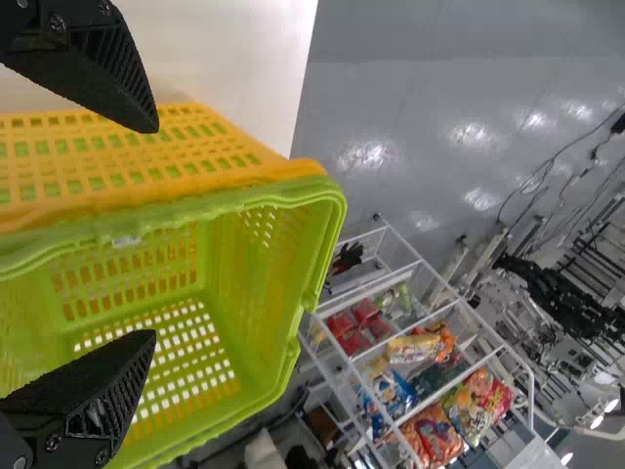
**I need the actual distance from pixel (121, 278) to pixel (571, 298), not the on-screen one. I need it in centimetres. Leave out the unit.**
435

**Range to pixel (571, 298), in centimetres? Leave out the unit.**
374

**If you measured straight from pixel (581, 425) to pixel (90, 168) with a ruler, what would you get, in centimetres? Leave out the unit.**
392

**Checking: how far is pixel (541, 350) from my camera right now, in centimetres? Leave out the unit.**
300

